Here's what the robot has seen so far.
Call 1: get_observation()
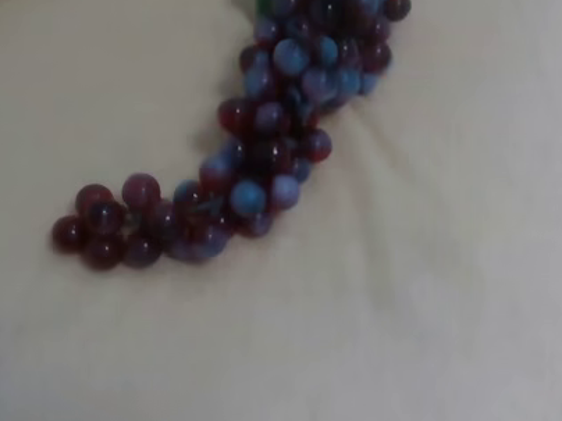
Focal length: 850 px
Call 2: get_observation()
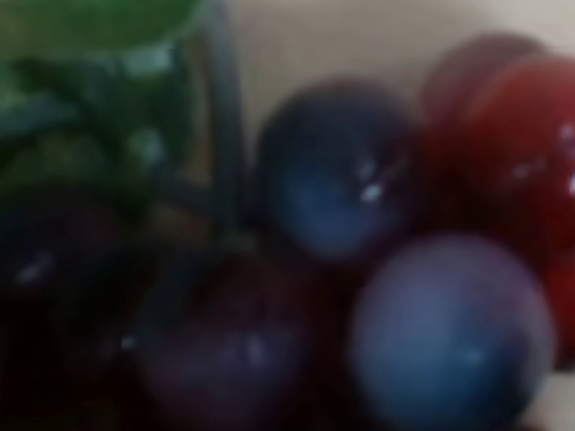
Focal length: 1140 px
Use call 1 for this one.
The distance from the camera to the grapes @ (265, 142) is 42.2 centimeters.
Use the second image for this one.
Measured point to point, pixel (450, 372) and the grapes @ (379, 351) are 0.7 centimeters apart.
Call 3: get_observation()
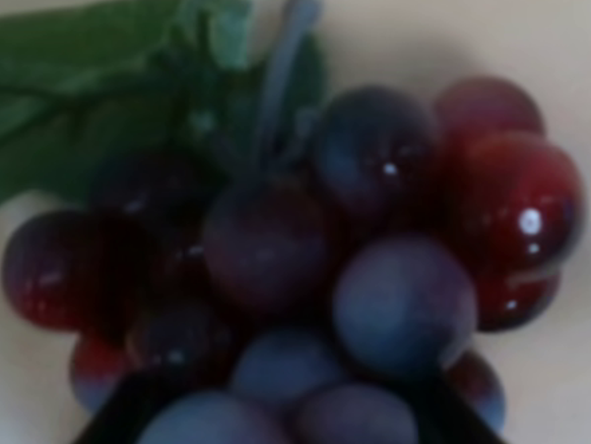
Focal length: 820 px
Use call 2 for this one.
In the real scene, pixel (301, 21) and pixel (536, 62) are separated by 4.6 centimeters, point to point.
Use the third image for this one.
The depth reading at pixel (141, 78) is 15.1 centimeters.
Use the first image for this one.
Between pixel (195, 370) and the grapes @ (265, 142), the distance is 11.5 centimeters.
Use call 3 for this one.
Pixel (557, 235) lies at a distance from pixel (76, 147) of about 8.9 centimeters.
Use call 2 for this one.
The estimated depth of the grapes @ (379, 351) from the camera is 9.8 centimeters.
